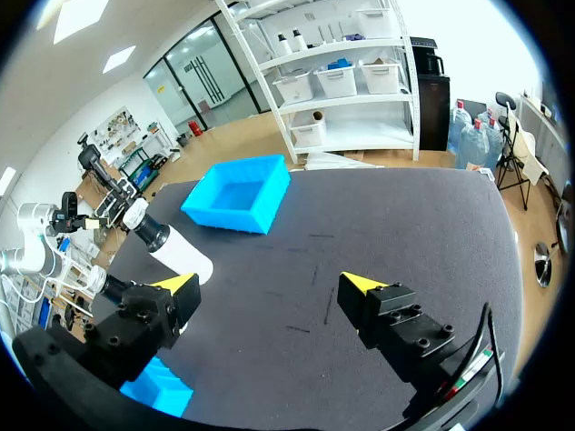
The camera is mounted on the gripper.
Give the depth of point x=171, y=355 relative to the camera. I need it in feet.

About 0.8 feet.

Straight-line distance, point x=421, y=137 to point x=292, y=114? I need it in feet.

My estimate is 3.8 feet.

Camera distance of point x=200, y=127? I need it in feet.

Roughly 12.7 feet.

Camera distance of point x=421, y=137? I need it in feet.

Somewhere near 3.9 feet.

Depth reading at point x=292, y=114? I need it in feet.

Around 5.2 feet.

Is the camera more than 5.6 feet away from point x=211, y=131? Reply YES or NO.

YES

